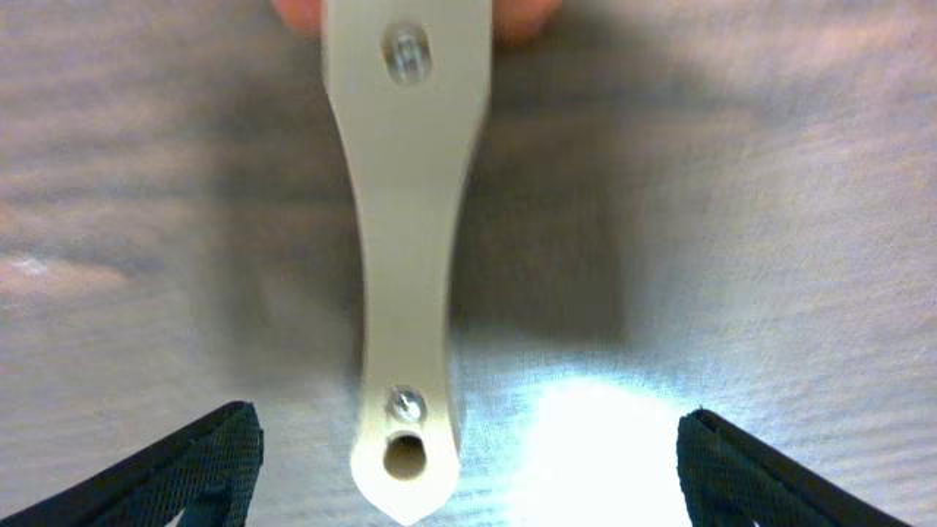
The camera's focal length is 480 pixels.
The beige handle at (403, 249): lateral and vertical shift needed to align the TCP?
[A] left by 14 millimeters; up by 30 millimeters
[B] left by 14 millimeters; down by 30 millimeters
[A]
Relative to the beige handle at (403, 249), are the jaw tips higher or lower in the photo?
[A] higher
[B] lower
[B]
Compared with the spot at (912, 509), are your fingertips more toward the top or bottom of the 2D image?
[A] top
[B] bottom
[A]
